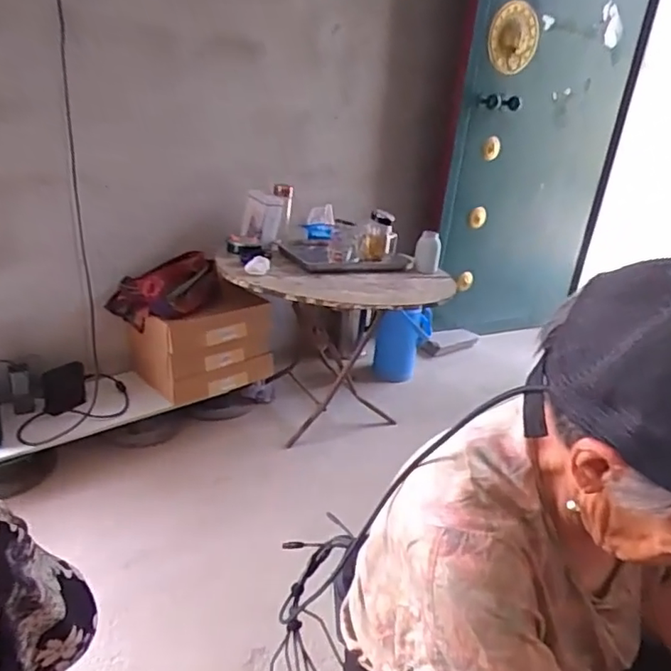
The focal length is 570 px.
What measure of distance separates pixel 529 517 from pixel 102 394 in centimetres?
145.5

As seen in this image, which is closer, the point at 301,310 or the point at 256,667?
the point at 256,667

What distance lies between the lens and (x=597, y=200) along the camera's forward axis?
2469 millimetres

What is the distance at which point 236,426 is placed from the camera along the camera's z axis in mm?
1807

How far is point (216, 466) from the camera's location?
1639 millimetres

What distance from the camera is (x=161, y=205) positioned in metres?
1.800

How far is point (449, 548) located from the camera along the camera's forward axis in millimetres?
433

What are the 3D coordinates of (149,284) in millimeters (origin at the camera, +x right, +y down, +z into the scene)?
(-534, -146, 1637)

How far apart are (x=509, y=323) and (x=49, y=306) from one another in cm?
196.0

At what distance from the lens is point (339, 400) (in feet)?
6.192

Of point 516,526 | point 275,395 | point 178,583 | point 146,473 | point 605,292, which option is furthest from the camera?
point 275,395

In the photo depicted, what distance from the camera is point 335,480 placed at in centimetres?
155.0

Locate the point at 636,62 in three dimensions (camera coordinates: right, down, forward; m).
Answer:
(1.206, -1.095, 2.282)

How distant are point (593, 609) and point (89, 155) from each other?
1671mm

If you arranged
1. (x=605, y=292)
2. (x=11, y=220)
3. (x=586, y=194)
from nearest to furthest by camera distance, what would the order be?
1. (x=605, y=292)
2. (x=11, y=220)
3. (x=586, y=194)

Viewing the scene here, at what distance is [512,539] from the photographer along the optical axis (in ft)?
1.454

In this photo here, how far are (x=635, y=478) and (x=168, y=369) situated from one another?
57.42 inches

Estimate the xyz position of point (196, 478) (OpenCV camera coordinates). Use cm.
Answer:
(-38.8, 40.0, 159.2)

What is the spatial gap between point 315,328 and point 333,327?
6.2cm

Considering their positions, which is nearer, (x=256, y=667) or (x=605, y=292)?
(x=605, y=292)

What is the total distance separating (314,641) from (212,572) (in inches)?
11.44

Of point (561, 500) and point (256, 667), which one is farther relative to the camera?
point (256, 667)

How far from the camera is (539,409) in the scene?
417mm
